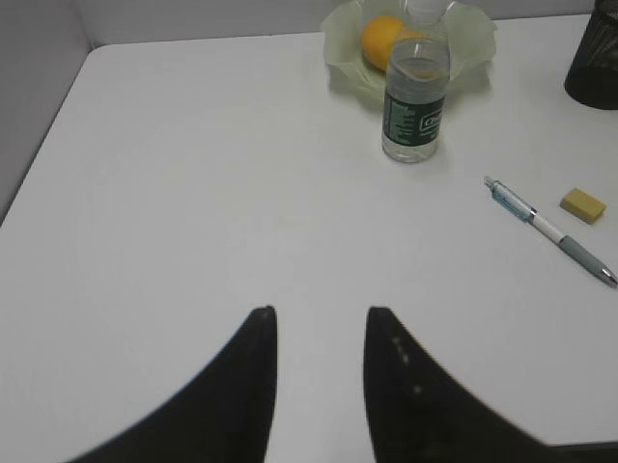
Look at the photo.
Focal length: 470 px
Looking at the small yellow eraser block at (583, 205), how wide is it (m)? 0.025
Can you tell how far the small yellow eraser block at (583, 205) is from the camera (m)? 0.440
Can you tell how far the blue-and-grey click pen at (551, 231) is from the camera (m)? 0.425
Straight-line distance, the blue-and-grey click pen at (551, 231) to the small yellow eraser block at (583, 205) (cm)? 4.6
